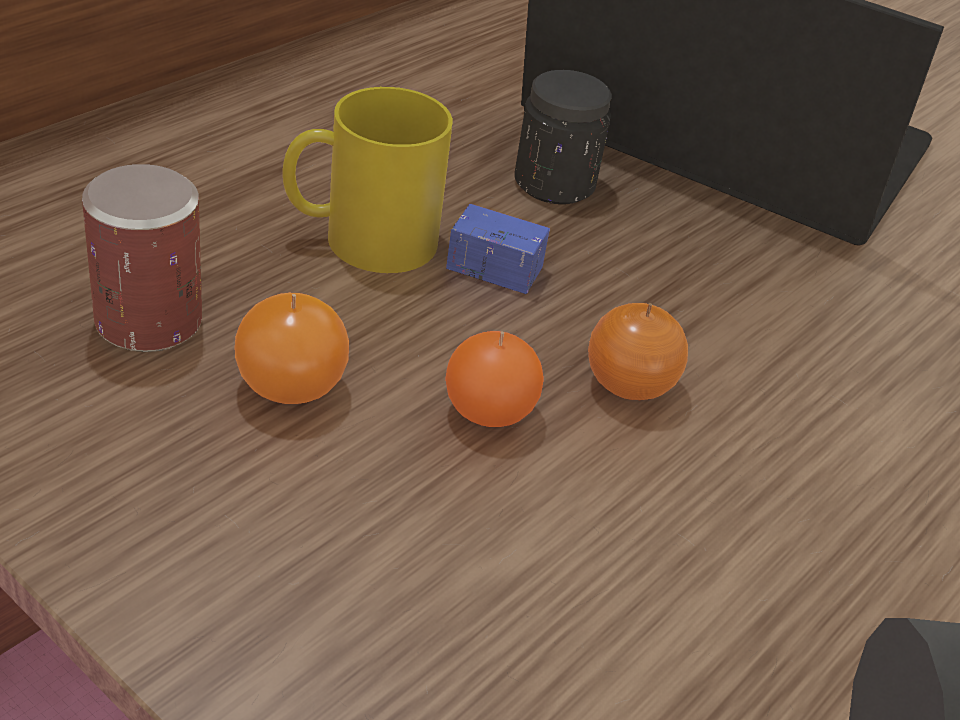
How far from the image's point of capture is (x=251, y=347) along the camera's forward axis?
31.59 inches

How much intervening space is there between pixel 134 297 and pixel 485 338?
0.768 feet

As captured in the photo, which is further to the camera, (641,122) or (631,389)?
(641,122)

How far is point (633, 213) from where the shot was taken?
107.5 centimetres

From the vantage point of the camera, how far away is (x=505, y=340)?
0.826m

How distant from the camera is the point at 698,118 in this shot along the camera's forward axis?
1079mm

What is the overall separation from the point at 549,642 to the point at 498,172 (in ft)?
1.648

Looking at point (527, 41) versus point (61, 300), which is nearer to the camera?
point (61, 300)

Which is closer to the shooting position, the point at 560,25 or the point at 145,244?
the point at 145,244

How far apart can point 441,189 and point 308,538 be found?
316 millimetres

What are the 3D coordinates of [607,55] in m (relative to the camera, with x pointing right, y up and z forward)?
(0.111, 0.265, 1.087)

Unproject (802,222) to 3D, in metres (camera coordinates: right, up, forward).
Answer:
(0.281, 0.120, 1.091)

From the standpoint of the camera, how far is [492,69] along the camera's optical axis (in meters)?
1.245

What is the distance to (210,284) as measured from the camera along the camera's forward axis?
0.930m

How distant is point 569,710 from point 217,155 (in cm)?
59.4

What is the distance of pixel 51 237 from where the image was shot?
950mm

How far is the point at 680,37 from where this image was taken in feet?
3.397
